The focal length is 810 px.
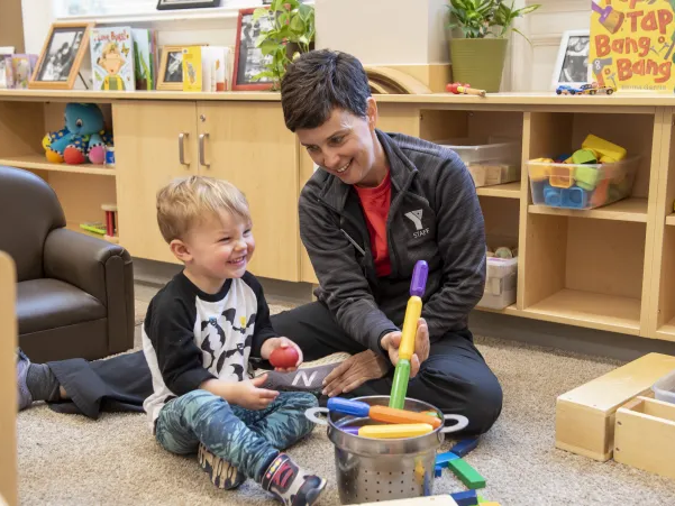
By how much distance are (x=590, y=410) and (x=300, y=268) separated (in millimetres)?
1340

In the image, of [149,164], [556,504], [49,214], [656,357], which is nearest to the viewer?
[556,504]

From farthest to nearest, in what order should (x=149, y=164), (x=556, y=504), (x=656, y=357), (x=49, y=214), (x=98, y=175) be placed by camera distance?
(x=98, y=175)
(x=149, y=164)
(x=49, y=214)
(x=656, y=357)
(x=556, y=504)

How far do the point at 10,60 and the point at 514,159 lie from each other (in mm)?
2463

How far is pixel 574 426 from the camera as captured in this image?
1.72m

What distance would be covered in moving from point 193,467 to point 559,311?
1205mm

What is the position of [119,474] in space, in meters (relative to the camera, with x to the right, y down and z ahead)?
(-0.44, 0.45, 1.64)

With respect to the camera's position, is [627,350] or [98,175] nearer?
[627,350]

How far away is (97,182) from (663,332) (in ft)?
8.80

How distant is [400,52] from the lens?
2.58 m

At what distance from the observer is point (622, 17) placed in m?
2.27

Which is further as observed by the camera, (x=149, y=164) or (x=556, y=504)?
(x=149, y=164)

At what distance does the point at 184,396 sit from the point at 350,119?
65cm

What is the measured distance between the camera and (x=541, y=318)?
2.36m

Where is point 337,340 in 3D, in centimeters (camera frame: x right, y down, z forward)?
(0, 22, 204)

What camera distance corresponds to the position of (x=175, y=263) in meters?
3.23

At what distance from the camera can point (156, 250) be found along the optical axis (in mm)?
3181

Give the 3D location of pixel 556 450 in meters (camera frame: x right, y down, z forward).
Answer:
(0.47, 0.42, 1.74)

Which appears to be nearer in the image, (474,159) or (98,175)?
(474,159)

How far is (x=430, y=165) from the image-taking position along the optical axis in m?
1.89

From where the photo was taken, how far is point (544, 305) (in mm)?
2429

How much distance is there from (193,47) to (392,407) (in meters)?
2.09

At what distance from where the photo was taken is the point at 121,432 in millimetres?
1853
